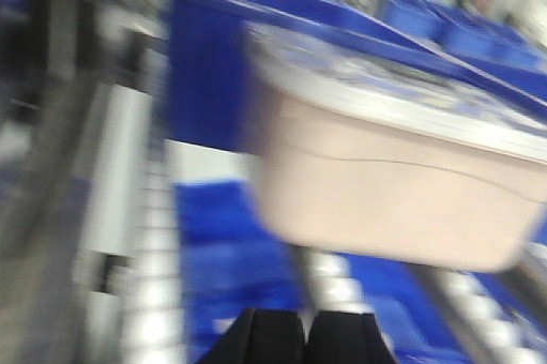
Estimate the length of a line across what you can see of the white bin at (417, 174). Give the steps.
Real size ≈ 28.4 cm
Edge pixels: (250, 124), (546, 213)
Size in the image = sqrt((546 - 250)^2 + (213 - 124)^2) = 309 px
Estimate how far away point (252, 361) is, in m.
0.10
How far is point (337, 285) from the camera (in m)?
0.46
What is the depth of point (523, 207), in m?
0.48
